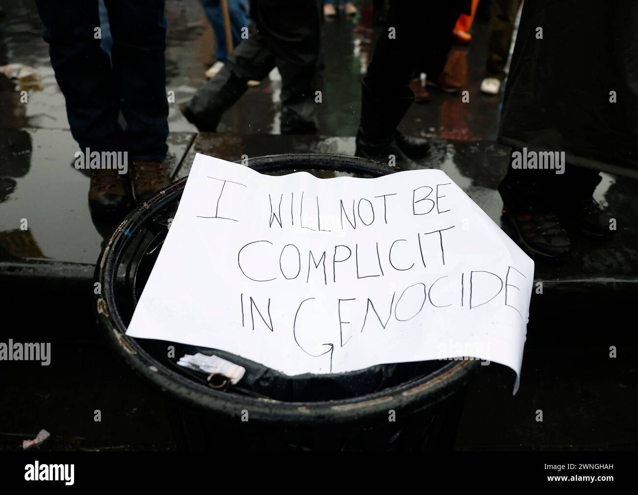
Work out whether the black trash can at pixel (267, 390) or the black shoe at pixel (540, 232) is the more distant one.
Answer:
The black shoe
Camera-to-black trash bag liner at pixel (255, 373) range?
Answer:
116 cm
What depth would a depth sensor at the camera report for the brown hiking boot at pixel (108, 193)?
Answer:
179 cm
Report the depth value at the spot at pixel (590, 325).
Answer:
182 cm
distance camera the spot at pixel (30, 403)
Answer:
177 cm
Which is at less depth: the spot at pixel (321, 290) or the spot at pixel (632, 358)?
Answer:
The spot at pixel (321, 290)
